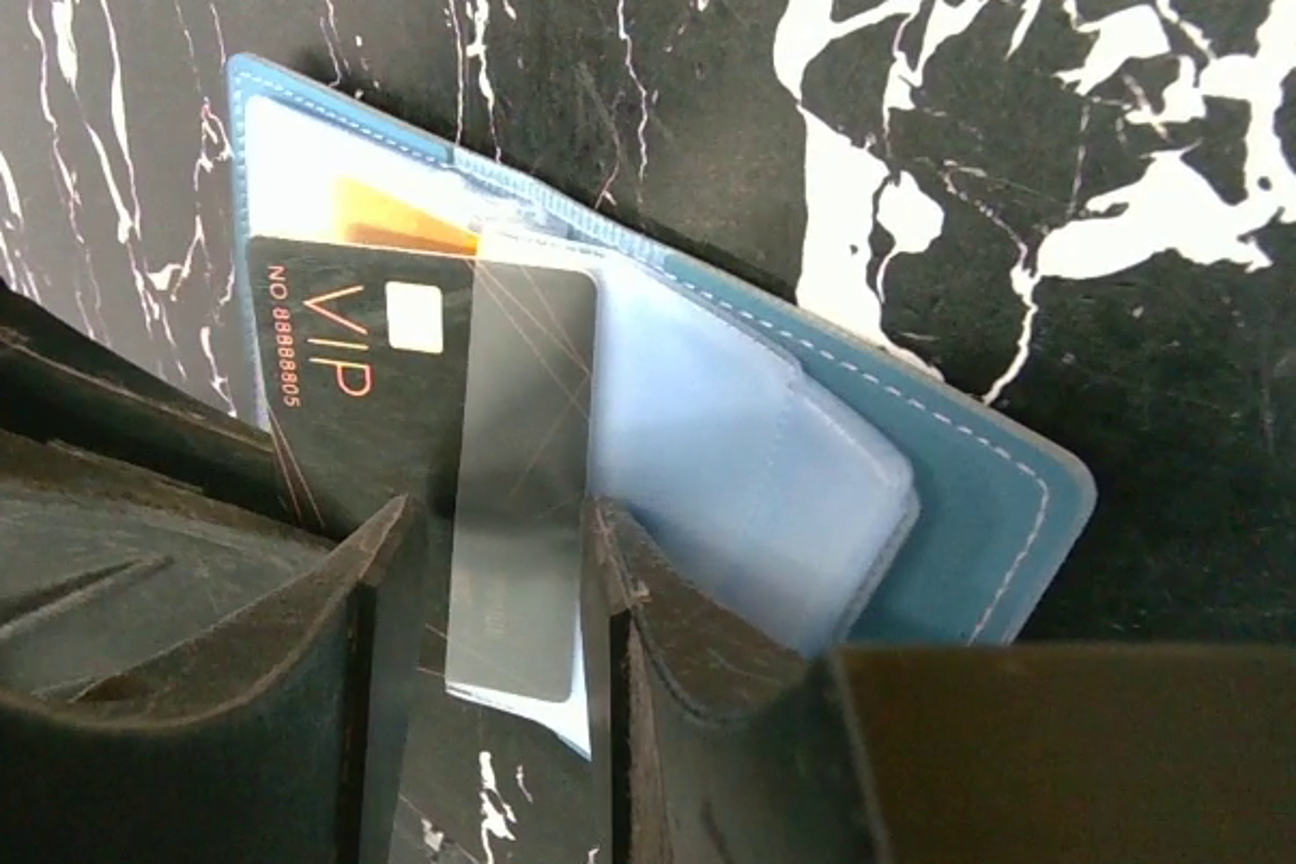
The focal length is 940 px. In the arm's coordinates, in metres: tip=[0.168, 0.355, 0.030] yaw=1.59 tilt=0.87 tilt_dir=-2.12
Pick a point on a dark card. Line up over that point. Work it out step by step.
Dark card: at (428, 349)
Spot straight below the gripper: (543, 493)
Gap right in the image: about -0.017 m
Gap up in the image: about 0.023 m
Image right, in the arm's axes = (cos(yaw), sin(yaw)) = (cos(1.59), sin(1.59)) = (-0.019, 1.000)
Image up, in the arm's axes = (-sin(yaw), cos(yaw)) = (-1.000, -0.019)
Move = gap right * image right + gap up * image up = -0.017 * (-0.019, 1.000) + 0.023 * (-1.000, -0.019) = (-0.023, -0.017) m
Target = tip + move = (0.168, 0.355) + (-0.023, -0.017) = (0.145, 0.338) m
Distance to move = sqrt((-0.023)^2 + (-0.017)^2) = 0.029 m
Lined up to begin with (within 0.02 m)? 0.029 >= 0.02, so no
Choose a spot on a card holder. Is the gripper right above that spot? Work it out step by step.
Card holder: at (1004, 488)
Spot straight below the gripper: (543, 493)
Gap right in the image: about 0.069 m
Gap up in the image: about 0.027 m
Image right, in the arm's axes = (cos(yaw), sin(yaw)) = (cos(1.59), sin(1.59)) = (-0.019, 1.000)
Image up, in the arm's axes = (-sin(yaw), cos(yaw)) = (-1.000, -0.019)
Move = gap right * image right + gap up * image up = 0.069 * (-0.019, 1.000) + 0.027 * (-1.000, -0.019) = (-0.028, 0.068) m
Target = tip + move = (0.168, 0.355) + (-0.028, 0.068) = (0.140, 0.423) m
Distance to move = sqrt((-0.028)^2 + 0.068^2) = 0.074 m
Lined up (within 0.02 m)? 0.074 >= 0.02, so no
